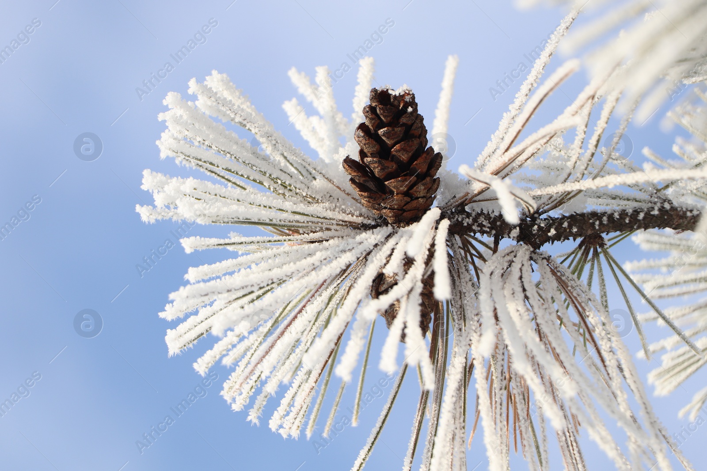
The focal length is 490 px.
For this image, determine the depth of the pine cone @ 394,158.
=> 17.0 cm
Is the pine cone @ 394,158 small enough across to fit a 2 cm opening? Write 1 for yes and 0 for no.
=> 0
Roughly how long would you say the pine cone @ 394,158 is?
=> 4.8 cm
